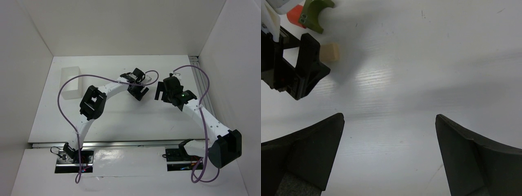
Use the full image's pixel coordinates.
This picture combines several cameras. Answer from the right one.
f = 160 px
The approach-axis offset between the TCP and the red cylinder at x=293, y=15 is 8.1in.
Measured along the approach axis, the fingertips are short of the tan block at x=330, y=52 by 6.3in.
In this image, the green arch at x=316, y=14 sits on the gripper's left.
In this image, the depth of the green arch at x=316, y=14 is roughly 11.2in.
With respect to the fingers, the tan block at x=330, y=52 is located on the left.
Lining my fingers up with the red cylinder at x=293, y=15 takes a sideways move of 6.9in left.
